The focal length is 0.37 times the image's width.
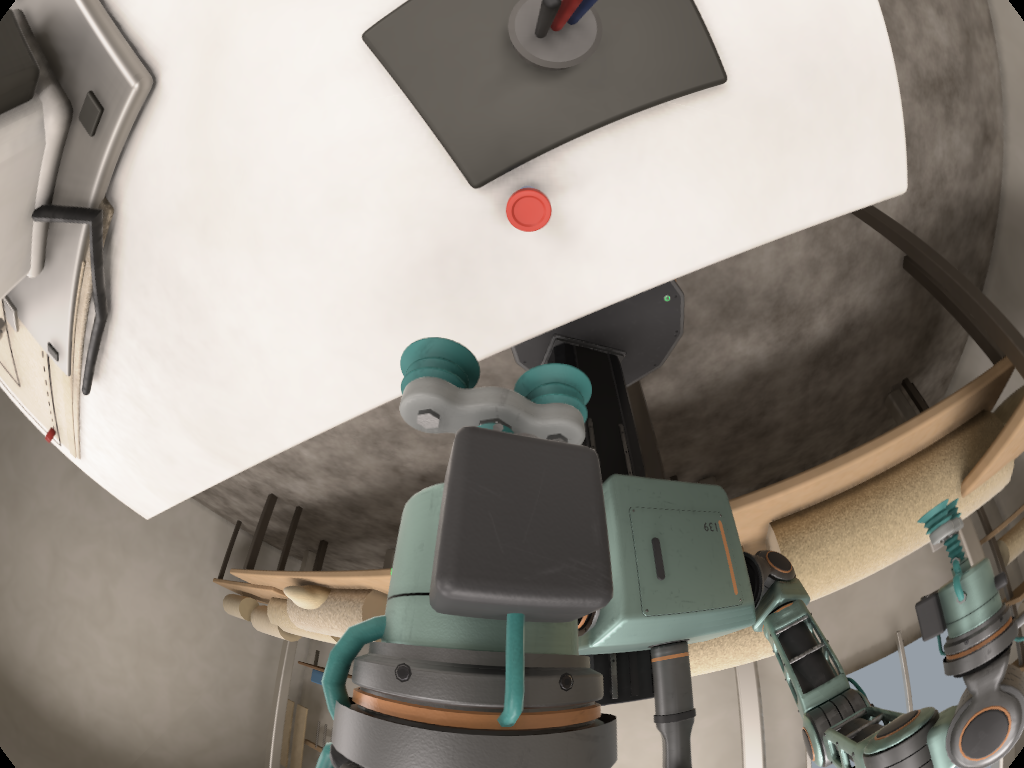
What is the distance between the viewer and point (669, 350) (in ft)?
3.788

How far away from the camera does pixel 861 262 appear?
1.067 meters

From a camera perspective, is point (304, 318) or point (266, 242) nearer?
point (266, 242)

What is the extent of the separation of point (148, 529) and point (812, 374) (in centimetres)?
564.0

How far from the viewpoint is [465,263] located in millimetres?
406

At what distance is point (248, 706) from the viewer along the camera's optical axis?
2.384m

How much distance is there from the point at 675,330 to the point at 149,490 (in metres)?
2.177

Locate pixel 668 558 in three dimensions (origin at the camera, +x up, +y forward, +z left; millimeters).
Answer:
(-259, 488, -233)

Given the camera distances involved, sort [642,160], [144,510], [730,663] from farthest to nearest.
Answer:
[144,510] → [730,663] → [642,160]

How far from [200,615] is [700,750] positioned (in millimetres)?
4706

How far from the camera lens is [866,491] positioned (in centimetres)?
82.5

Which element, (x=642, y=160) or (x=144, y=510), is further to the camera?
(x=144, y=510)

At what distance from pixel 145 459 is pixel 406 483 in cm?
161.4

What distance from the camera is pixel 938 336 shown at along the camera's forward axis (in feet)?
4.097

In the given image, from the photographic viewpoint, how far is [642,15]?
0.651ft

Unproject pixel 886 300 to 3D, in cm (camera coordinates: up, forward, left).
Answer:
(40.8, 116.7, -183.0)

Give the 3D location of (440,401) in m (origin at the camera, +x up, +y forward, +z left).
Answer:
(-0.006, 0.127, 0.024)

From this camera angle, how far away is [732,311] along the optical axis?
1319 mm

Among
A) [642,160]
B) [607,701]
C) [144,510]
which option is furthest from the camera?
[144,510]

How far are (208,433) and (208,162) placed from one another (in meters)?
0.645

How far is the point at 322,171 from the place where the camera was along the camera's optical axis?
322 mm

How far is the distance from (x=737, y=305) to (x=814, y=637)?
123.3cm

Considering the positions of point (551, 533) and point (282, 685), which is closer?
point (551, 533)
